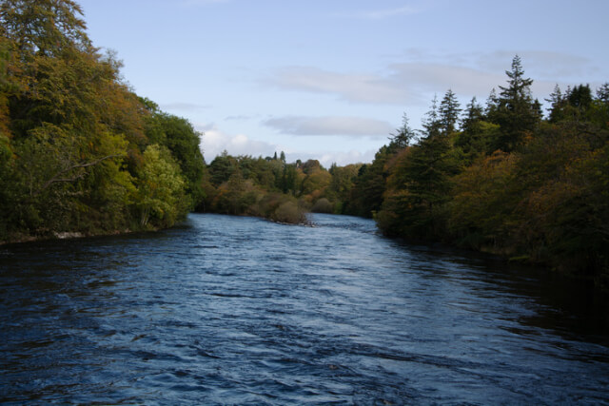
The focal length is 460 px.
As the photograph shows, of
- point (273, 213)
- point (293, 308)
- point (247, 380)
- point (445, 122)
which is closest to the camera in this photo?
point (247, 380)

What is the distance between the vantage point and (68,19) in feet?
90.0

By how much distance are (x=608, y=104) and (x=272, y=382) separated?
30503 mm

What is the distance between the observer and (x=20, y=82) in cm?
2367

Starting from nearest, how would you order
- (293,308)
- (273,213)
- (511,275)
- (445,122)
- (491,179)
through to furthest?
1. (293,308)
2. (511,275)
3. (491,179)
4. (273,213)
5. (445,122)

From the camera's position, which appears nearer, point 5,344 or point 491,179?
point 5,344

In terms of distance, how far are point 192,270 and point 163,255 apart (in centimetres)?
451

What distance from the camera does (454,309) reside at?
13.9 metres

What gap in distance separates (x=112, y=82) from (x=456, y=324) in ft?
90.4

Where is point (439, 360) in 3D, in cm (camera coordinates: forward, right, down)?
(895, 260, 305)

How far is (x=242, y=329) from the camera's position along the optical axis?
411 inches

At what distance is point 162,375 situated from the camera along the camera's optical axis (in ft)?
24.8

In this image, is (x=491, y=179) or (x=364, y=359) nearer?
(x=364, y=359)

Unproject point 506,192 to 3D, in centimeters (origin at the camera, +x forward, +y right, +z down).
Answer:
(2836, 1238, -64)

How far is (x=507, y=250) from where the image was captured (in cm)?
3030

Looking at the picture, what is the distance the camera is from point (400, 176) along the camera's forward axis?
54.4m

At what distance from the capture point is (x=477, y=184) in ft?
113

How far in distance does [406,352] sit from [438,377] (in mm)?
1338

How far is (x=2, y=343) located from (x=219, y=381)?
434cm

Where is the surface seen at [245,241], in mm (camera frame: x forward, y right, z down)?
(31672, -4068, 2669)

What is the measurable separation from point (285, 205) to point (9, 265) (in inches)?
1690

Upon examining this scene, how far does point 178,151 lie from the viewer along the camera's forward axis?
53344mm

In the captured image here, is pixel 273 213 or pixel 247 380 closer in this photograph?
pixel 247 380
